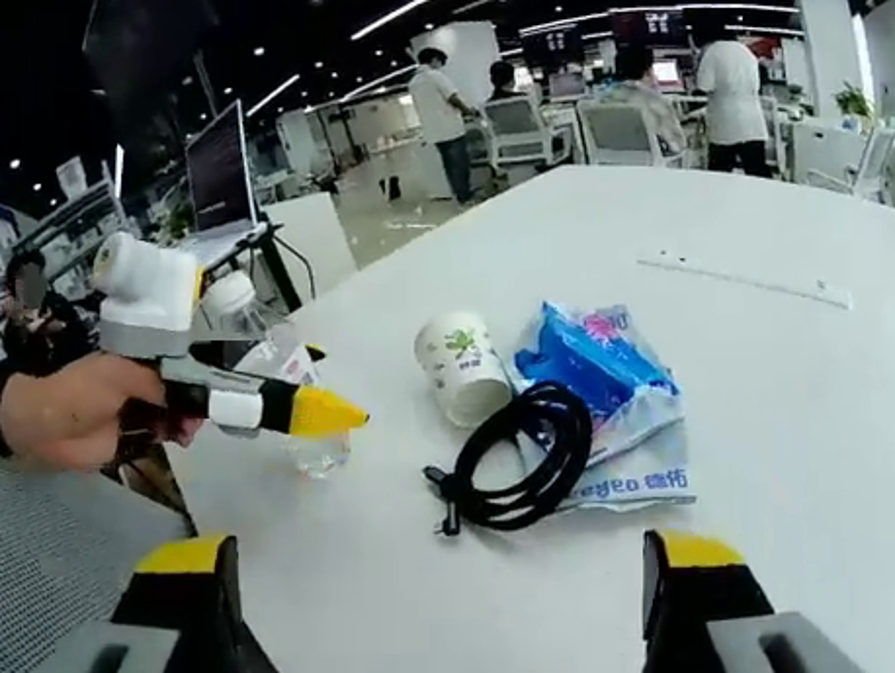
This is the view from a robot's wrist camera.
**How wide does the hand have to open to take the paper cup?
Options: 5.2 centimeters | 2.5 centimeters**
5.2 centimeters

**Which is closest to the camera between the bottle and the paper cup?
Options: the paper cup | the bottle**
the bottle

**How long is the paper cup, as best you can tell?
Options: 5.4 centimeters | 8.9 centimeters**
8.9 centimeters

**How much is the distance from the paper cup at [458, 357] to the bottle at [270, 351]?
Options: 13.7 centimeters | 22.9 centimeters**
13.7 centimeters

